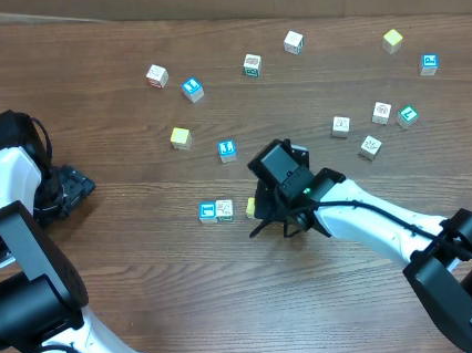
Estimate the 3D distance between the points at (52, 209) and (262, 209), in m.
0.328
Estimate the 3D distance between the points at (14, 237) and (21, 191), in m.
0.112
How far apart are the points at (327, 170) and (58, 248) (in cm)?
33.3
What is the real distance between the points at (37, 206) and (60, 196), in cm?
3.6
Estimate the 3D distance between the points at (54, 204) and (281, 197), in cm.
35.4
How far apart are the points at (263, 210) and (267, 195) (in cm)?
2.6
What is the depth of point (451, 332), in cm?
51.2
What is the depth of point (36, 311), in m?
0.488
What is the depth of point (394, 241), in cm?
52.2
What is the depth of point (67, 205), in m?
0.824
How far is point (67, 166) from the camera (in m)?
0.876
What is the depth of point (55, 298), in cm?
49.1
